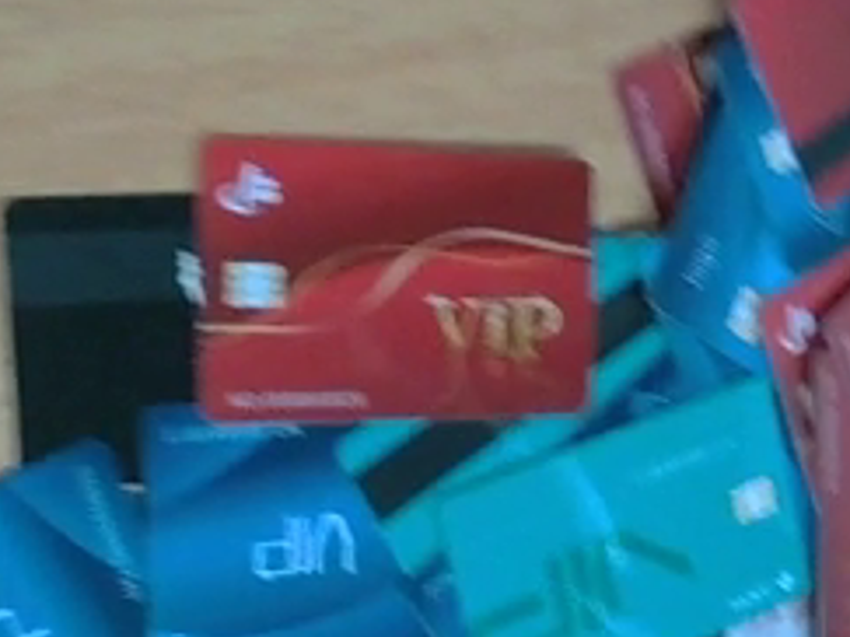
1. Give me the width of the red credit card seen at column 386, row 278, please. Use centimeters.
Approximately 5.4cm.
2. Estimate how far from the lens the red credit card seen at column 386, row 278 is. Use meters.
About 0.273m from the camera.
